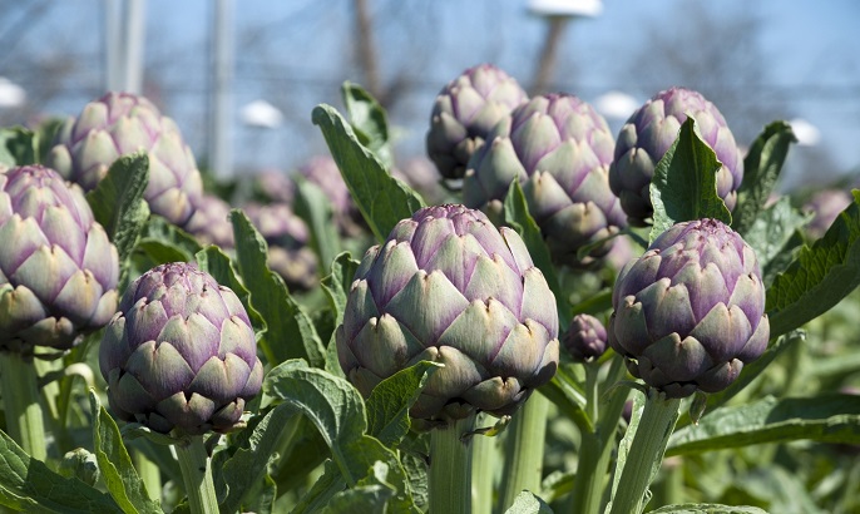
<question>Answer this for the image: the thick green stem at x=525, y=450 closer to the camera than the artichoke at x=451, y=315? Return a boolean.</question>
<answer>false</answer>
<question>What's the camera's distance to the serrated leaf at x=273, y=301? I need it in cm.</question>
<answer>98 centimeters</answer>
<question>Which has the larger depth value, the point at x=473, y=362 or the point at x=376, y=136?</question>
<answer>the point at x=376, y=136</answer>
<question>Tell me the distance between the camera and the point at x=418, y=312. I need it in cm.</question>
<answer>79 centimeters</answer>
<question>How far away does the point at x=415, y=359 sit from the point where this was shot? I need it in cm.</question>
<answer>80 centimeters</answer>
